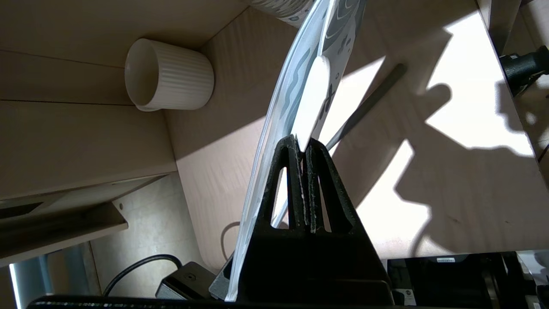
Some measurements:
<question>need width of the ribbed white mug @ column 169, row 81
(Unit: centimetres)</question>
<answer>~9.3 cm</answer>
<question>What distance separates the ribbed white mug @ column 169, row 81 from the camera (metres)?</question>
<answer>~0.391 m</answer>
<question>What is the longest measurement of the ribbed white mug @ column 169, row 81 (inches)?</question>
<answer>~5.4 in</answer>
